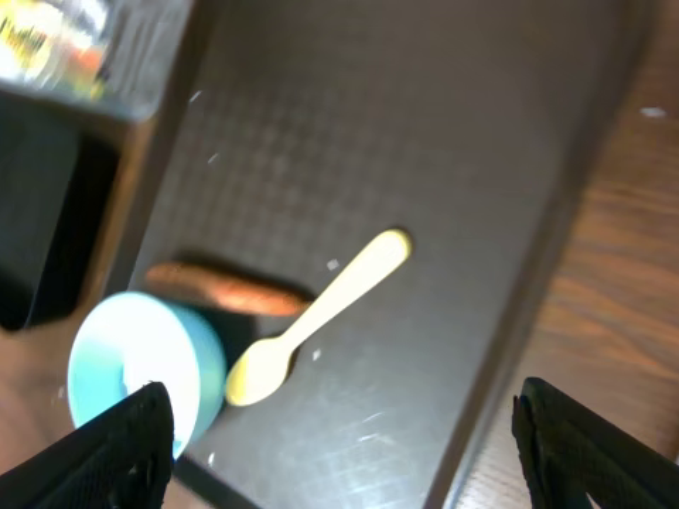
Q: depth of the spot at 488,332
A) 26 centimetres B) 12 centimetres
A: A
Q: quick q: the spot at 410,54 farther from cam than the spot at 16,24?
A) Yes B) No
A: B
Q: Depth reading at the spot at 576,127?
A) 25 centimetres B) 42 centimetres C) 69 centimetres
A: A
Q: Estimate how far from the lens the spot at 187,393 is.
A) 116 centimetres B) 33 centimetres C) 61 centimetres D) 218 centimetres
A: B
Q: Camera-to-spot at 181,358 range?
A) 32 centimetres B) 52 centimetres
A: A
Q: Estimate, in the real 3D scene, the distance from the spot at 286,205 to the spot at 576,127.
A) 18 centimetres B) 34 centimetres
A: A
